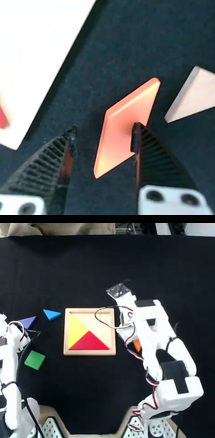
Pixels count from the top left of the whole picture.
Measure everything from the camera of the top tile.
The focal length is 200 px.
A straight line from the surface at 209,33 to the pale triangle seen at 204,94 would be 1.3 inches long.
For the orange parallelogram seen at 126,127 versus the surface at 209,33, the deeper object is the orange parallelogram seen at 126,127.
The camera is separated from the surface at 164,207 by 2.9 inches.
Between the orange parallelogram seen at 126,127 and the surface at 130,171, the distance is 1.5 inches.
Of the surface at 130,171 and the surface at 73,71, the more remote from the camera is the surface at 130,171.
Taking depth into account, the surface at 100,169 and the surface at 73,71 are 2.8 inches apart.
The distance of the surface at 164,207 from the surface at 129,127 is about 2.4 inches.
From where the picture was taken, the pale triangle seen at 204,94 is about 4.7 inches away.
